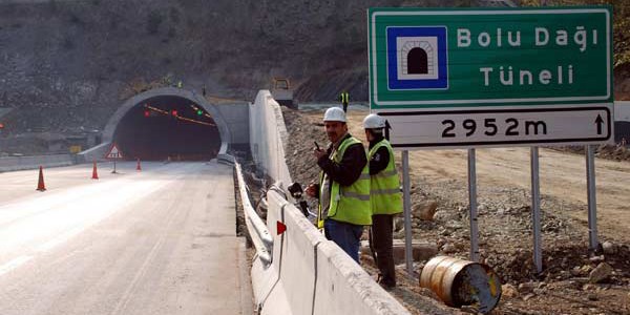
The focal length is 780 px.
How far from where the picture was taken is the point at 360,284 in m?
3.89

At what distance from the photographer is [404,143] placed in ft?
36.4

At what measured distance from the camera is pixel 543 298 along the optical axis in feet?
31.8

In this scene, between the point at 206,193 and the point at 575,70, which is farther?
the point at 206,193

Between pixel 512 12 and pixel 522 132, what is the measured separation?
1775 millimetres

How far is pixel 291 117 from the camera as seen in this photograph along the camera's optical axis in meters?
39.2

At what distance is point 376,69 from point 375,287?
7.41 meters

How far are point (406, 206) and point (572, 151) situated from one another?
22074 millimetres

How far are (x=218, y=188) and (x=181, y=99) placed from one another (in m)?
40.6

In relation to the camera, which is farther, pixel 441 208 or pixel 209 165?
pixel 209 165

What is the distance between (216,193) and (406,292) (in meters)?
18.3

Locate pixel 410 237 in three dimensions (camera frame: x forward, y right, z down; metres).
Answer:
(10.62, 1.29, 1.09)

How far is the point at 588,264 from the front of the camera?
11.4m

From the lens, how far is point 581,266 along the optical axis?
11.4 metres

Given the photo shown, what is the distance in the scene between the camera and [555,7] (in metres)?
11.6

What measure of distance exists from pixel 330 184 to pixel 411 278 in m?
3.15

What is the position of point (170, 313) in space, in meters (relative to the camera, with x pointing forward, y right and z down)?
(8.19, -1.51, 1.63)

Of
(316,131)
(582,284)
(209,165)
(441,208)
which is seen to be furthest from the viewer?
(209,165)

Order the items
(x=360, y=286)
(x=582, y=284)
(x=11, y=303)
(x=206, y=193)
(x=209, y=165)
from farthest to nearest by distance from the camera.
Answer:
(x=209, y=165)
(x=206, y=193)
(x=582, y=284)
(x=11, y=303)
(x=360, y=286)

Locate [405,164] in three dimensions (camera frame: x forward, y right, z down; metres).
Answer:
(11.09, 1.29, 0.10)

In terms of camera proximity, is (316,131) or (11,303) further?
(316,131)

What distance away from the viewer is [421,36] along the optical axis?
11109mm

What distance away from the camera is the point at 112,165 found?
52094mm
